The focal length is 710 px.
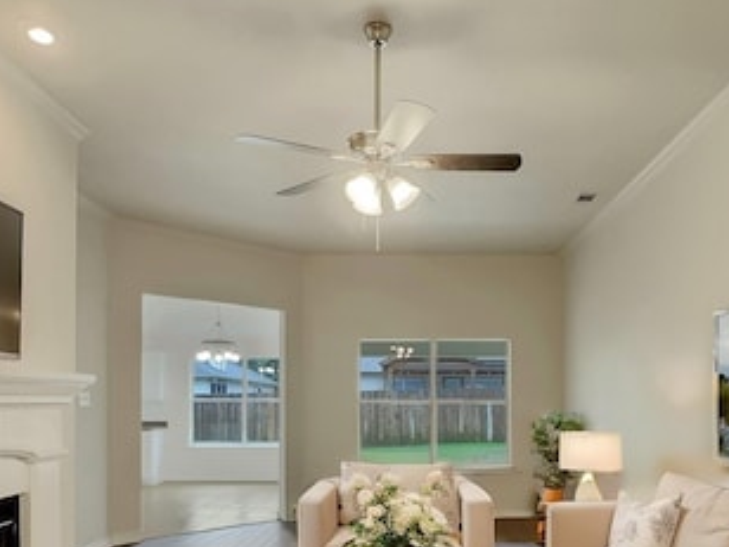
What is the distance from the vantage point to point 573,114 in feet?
13.7

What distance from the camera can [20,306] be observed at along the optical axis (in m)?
3.79

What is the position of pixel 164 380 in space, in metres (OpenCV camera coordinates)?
(-3.16, 1.76, 11.50)

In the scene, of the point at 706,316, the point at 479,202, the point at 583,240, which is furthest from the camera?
the point at 583,240

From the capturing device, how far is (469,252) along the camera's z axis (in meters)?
7.85

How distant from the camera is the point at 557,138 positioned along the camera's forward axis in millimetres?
4528

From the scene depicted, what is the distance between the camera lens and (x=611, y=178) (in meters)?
5.31

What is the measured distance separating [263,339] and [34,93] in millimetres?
7836

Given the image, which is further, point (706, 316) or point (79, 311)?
point (79, 311)

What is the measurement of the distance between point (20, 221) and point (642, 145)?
3.68 metres

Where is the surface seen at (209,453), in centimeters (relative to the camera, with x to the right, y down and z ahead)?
(-244, 290, 1124)

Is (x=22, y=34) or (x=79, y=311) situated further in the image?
(x=79, y=311)

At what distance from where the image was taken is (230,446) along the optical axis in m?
11.3

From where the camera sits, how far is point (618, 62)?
3554 millimetres

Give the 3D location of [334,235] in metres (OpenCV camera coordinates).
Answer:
(-0.27, -0.33, 7.15)

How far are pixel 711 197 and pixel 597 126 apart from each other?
783 mm

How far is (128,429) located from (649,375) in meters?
4.40

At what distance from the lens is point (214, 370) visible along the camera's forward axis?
11.7 m

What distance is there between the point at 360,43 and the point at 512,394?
5.16 m

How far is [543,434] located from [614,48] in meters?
4.45

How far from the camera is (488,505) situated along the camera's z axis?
4144 mm

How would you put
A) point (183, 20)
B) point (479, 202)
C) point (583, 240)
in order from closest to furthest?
point (183, 20)
point (479, 202)
point (583, 240)

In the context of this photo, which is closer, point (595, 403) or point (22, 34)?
point (22, 34)
